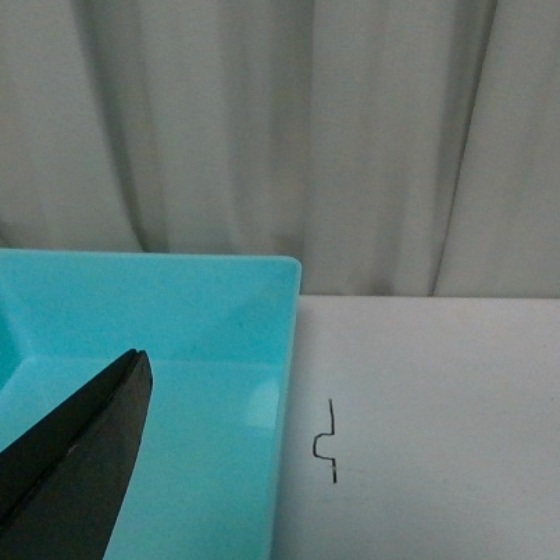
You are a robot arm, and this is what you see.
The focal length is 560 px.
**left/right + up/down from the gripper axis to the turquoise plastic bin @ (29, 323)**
23.7 cm to the left, 21.1 cm down.

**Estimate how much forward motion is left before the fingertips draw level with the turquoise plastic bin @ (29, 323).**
About 27.1 cm.

